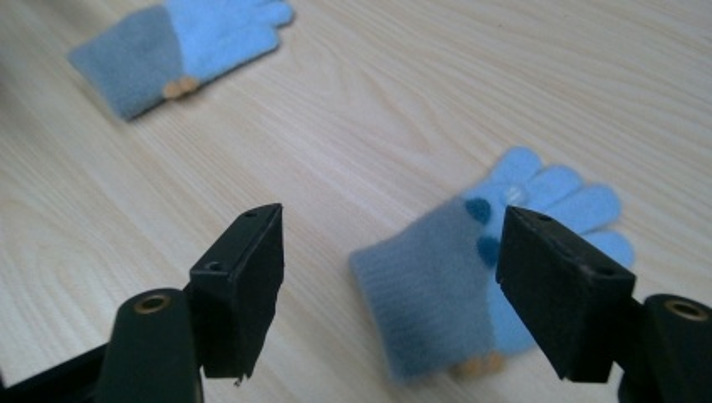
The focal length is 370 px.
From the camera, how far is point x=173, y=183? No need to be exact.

About 191 millimetres

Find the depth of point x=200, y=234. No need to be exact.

About 179 millimetres

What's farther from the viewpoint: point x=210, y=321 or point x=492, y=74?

Point x=492, y=74

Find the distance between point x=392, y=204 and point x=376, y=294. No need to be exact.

About 51 millimetres

